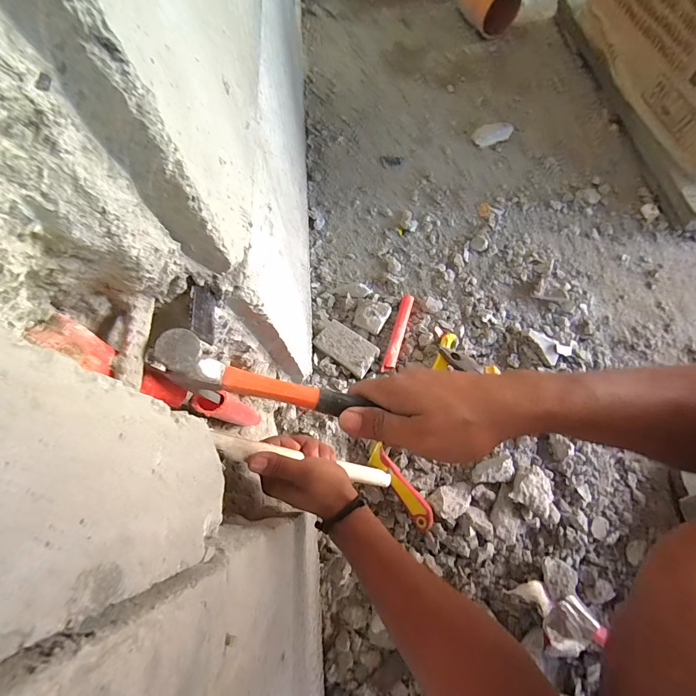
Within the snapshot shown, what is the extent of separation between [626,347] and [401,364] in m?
0.39

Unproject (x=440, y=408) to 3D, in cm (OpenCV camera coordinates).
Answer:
(6.1, 4.0, 22.8)

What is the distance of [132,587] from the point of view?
97 millimetres

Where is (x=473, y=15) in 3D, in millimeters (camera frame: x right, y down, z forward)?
(316, -839, 870)

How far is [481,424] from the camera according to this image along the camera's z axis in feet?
0.73

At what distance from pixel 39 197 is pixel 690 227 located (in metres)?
0.95

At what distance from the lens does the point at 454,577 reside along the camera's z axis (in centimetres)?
45.8

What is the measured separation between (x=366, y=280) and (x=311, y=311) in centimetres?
13.3

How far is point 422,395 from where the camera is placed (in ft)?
0.77

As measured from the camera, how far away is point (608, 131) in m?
0.76

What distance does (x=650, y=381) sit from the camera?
0.24 meters

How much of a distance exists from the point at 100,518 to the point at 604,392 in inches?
10.85

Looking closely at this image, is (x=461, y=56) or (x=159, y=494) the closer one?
(x=159, y=494)

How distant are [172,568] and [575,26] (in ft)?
4.14

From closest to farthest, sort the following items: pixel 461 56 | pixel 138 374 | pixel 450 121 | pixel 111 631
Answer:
pixel 111 631 < pixel 138 374 < pixel 450 121 < pixel 461 56

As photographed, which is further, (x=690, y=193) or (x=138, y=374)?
(x=690, y=193)

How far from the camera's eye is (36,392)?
7.2 centimetres

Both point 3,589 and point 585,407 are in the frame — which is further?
point 585,407

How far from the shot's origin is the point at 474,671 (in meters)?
0.26

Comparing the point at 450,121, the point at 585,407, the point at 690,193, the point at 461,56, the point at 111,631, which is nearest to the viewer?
the point at 111,631

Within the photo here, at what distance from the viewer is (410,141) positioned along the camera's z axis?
78.4 cm

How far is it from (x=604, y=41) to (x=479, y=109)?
0.28 m

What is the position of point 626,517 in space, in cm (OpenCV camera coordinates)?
(39.9, 24.3, 49.6)
